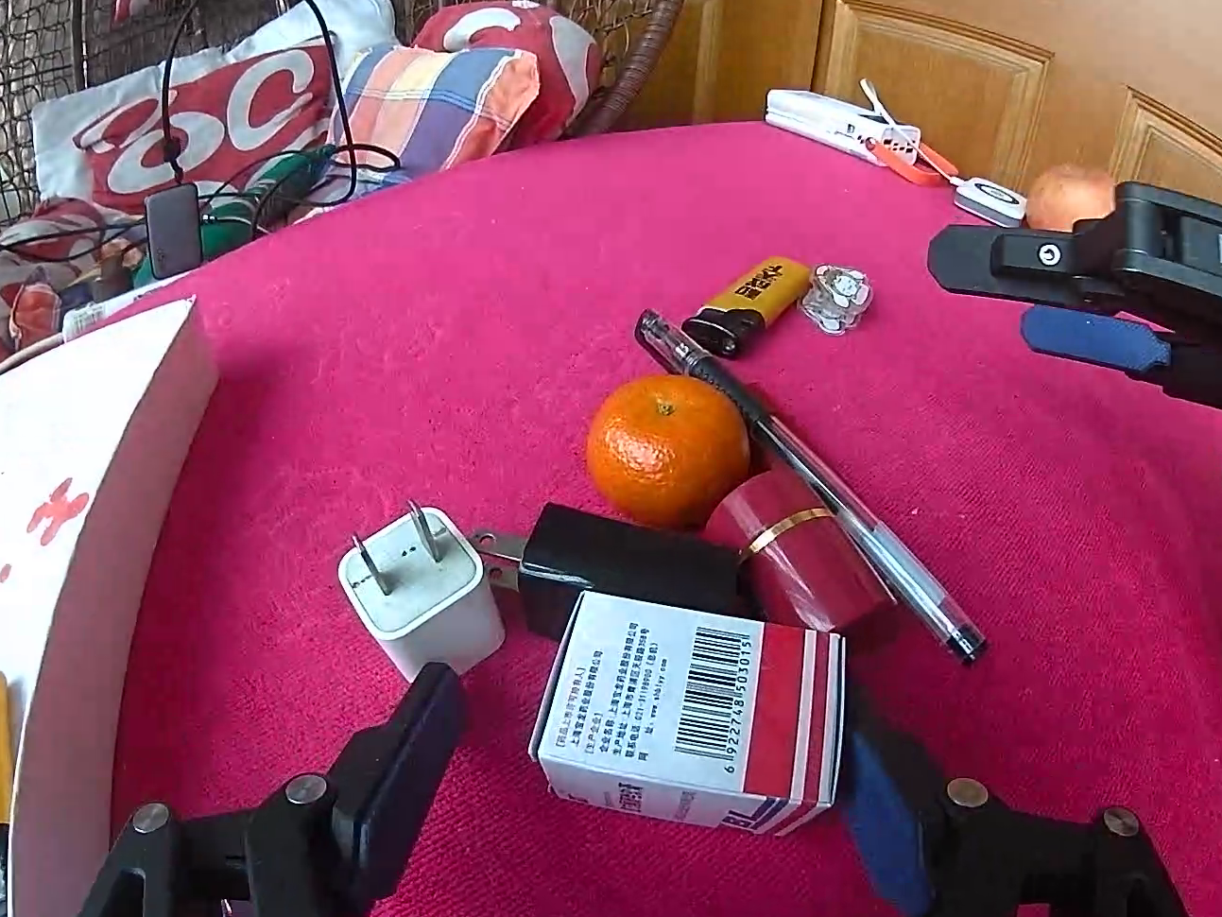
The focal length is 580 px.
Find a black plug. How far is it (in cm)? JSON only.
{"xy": [623, 568], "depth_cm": 11.2}
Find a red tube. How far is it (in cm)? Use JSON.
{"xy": [793, 559], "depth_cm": 11.7}
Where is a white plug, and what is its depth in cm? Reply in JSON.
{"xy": [420, 592], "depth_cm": 10.8}
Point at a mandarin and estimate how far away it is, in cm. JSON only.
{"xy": [667, 450], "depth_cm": 13.5}
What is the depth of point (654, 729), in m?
0.088
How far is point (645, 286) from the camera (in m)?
0.234
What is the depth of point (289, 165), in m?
0.451
